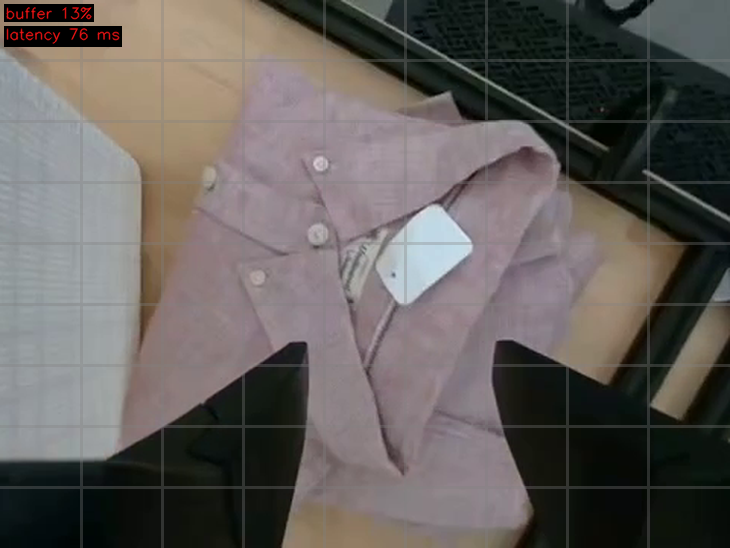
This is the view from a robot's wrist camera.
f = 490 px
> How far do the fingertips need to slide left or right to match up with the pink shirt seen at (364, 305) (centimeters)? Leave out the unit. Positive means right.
-0.4
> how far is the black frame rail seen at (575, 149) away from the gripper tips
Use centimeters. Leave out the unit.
27.5
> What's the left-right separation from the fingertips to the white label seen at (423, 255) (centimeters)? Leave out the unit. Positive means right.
2.7
